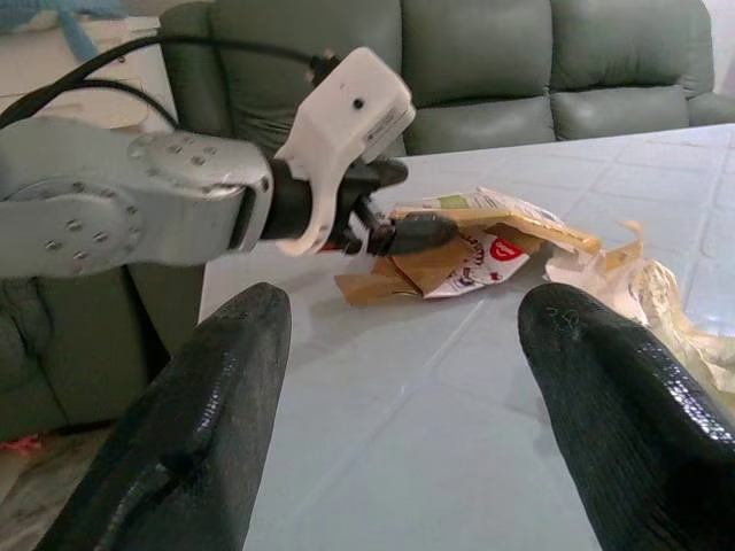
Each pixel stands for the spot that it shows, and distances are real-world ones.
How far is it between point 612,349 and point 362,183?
0.769 feet

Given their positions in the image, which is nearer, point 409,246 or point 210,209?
point 210,209

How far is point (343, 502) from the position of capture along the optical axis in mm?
183

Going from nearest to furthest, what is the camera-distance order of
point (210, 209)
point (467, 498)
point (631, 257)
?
point (467, 498), point (210, 209), point (631, 257)

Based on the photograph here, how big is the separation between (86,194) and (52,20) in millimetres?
1029

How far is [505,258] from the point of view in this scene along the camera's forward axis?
1.076ft

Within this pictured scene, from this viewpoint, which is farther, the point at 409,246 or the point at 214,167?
the point at 409,246

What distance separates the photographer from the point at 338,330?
0.907 ft

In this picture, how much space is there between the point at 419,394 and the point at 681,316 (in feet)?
0.53

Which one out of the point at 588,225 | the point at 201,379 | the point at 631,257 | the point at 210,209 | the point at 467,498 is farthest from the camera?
the point at 588,225

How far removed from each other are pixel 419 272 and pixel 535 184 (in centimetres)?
25.5

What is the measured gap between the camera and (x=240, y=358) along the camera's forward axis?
0.231 ft

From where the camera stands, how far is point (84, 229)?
0.653 ft

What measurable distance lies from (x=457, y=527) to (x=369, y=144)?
0.19m

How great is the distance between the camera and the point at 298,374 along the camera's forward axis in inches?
9.72

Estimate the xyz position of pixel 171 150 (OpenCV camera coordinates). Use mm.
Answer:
(-93, -57, 224)

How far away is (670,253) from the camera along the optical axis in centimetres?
35.1

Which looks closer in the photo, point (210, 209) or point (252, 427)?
point (252, 427)

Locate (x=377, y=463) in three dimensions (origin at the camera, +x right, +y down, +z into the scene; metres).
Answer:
(0.005, 0.083, 0.198)

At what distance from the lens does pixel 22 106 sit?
9.00 inches

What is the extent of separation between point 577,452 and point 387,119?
0.697 feet

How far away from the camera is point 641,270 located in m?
0.28

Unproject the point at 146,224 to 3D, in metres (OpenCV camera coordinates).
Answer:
(-0.102, -0.021, 0.218)
